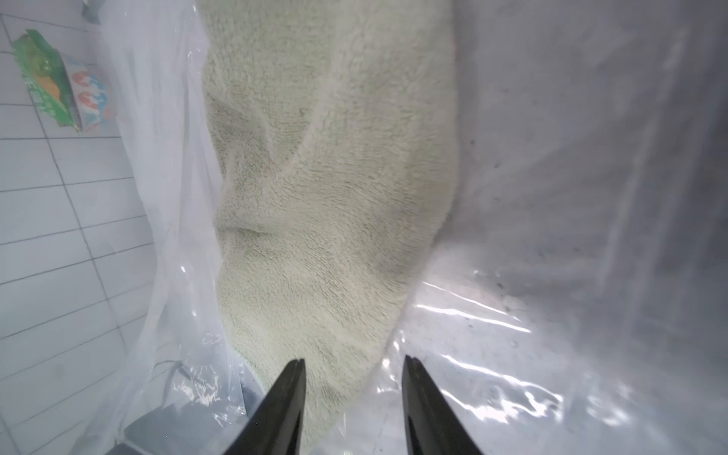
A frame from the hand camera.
three-part TCP move to the pale green folded towel located at (334, 177) - Left 0.4 inches, up 2.1 inches and forward 2.2 inches
